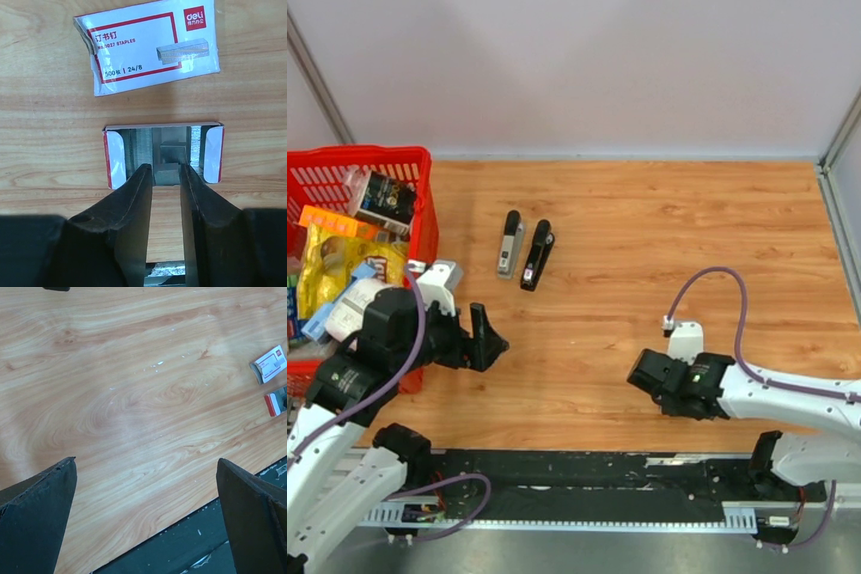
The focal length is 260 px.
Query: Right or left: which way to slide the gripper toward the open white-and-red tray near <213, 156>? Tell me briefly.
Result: Right, no doubt.
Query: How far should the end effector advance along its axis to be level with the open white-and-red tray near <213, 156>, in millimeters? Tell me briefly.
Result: Approx. 11 mm.
